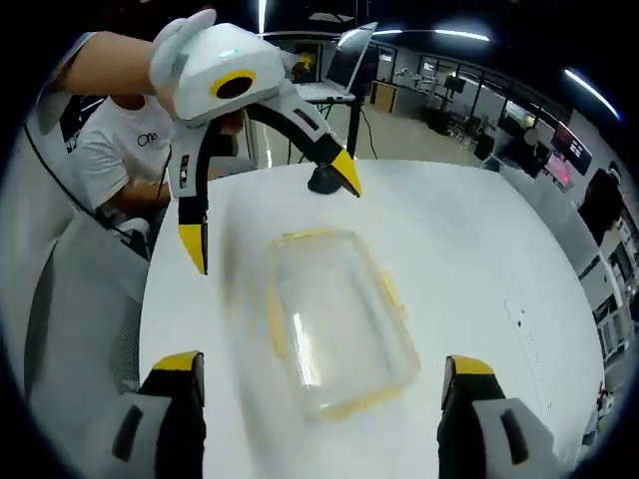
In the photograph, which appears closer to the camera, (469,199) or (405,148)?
(469,199)

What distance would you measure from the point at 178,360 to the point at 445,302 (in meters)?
0.313

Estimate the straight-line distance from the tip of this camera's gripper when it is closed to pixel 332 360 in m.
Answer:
0.108

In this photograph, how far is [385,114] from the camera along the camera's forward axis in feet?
11.000

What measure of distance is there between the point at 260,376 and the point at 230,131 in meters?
0.254

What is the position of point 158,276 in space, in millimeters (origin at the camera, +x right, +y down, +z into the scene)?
(-261, 37, 263)

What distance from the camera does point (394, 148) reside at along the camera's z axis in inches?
86.41

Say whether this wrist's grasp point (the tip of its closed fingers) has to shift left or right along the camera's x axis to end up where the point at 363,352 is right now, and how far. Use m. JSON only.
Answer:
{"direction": "right", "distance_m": 0.039}

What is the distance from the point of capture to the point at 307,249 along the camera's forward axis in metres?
0.309

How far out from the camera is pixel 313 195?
1.285 feet

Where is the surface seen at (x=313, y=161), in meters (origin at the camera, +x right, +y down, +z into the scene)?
(-0.007, -0.080, 0.169)

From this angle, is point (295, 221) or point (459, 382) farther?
point (295, 221)

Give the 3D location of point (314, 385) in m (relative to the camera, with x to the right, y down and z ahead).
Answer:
(-0.007, 0.143, 0.195)

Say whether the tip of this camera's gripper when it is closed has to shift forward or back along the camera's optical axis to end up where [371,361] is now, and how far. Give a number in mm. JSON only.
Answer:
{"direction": "forward", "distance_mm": 86}

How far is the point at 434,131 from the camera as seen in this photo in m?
3.096

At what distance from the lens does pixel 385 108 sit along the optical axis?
3313 mm

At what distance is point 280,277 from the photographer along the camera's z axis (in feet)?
0.911

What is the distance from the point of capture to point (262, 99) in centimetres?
12.4

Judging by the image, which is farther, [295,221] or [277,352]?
[295,221]

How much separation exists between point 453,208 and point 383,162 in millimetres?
219

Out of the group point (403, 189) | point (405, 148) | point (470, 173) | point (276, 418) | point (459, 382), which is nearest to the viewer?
point (459, 382)

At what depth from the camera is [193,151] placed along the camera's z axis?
0.127 m

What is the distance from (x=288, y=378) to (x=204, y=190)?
204mm

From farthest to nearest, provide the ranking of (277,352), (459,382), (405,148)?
(405,148), (277,352), (459,382)

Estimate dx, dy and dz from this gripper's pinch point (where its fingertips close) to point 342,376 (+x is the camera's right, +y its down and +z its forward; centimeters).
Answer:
(1.3, 8.0, 7.5)

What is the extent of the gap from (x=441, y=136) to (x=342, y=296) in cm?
414.2

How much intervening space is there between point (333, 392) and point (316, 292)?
127mm
